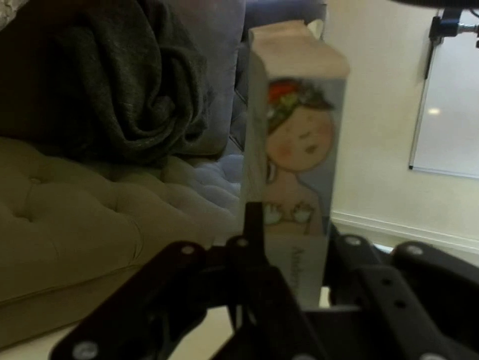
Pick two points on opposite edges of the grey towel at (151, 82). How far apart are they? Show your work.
Physical size ~ 30.6 cm
Edges: (55, 82), (206, 82)
Size in pixels = 206 - 55 = 151 px
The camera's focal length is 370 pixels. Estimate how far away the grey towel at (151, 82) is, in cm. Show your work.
Distance from the camera = focal length * physical size / size in pixels = 370 * 30.6 / 151 = 75.0 cm
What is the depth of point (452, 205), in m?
2.030
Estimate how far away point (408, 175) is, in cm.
214.7
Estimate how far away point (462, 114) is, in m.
1.967
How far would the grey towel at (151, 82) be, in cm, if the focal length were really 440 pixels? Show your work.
Distance from the camera = focal length * physical size / size in pixels = 440 * 30.6 / 151 = 89.2 cm
